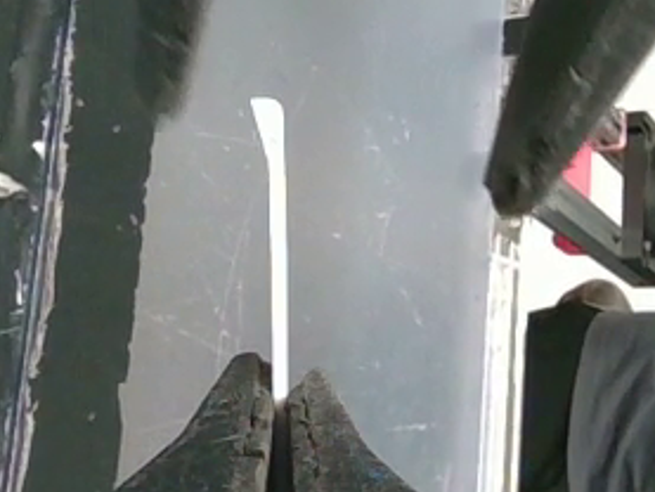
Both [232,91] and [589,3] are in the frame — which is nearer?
[589,3]

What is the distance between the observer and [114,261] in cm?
40.8

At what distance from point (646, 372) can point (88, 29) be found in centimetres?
84.7

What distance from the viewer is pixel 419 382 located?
0.645 metres

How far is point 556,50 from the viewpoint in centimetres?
12.4

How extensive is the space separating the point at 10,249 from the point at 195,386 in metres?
0.120

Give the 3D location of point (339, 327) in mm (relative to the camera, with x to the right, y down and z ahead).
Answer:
(6, 45, 559)

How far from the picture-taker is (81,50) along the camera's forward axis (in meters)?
0.396

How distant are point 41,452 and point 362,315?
0.247 metres

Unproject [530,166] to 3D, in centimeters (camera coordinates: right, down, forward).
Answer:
(2.5, -1.0, 12.8)

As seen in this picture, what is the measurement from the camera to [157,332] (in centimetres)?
43.0

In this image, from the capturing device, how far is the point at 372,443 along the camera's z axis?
587 millimetres

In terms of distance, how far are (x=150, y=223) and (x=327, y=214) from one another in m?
0.146

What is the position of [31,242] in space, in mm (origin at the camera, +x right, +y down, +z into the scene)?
(-109, -1, 372)

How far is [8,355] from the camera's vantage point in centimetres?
36.0

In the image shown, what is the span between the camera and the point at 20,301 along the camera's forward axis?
36.5 cm

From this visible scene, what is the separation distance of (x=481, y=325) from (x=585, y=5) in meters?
0.624

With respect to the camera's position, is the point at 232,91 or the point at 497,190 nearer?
the point at 497,190

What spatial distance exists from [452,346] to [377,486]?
0.599 m

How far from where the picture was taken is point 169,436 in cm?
43.4
